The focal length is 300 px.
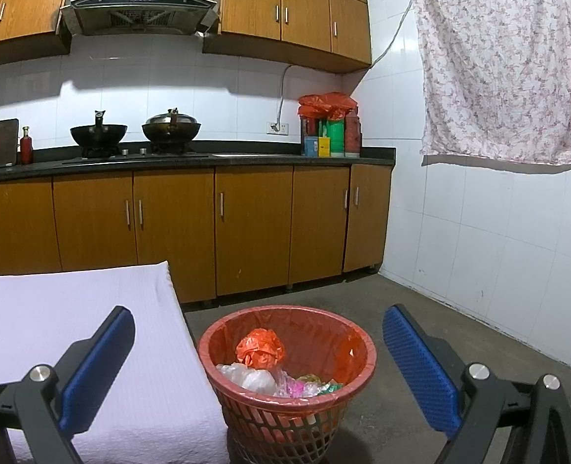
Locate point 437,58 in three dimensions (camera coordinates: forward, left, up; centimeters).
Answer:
(138.7, -90.5, 98.8)

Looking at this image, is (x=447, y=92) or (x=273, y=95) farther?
(x=273, y=95)

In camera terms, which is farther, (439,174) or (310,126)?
(310,126)

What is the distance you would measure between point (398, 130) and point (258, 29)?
106.3cm

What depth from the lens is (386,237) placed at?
198.5 centimetres

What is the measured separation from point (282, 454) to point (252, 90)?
79.32 inches

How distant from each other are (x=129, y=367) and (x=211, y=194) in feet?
3.575

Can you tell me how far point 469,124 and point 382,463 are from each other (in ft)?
5.061

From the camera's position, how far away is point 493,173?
1.243m

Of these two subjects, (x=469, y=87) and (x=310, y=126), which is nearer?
(x=469, y=87)

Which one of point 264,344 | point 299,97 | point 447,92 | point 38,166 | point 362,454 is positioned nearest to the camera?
point 264,344

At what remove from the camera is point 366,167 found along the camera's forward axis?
176.3 centimetres

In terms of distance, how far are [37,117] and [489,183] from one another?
8.393 feet

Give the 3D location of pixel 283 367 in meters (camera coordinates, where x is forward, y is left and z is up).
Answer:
(0.593, 0.001, -0.285)

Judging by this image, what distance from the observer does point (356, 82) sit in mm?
2057

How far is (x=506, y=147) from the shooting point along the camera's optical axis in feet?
3.762

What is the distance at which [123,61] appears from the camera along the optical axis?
1.454 m

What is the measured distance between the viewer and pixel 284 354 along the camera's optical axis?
476mm

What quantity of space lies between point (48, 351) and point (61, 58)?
6.006ft

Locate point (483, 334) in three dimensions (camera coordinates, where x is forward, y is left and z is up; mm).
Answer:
(1252, -1027, -523)

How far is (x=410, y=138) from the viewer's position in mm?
1706

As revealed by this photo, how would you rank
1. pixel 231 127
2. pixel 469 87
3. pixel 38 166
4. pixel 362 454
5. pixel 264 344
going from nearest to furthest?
pixel 264 344 → pixel 362 454 → pixel 38 166 → pixel 469 87 → pixel 231 127

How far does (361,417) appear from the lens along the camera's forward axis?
83.1cm
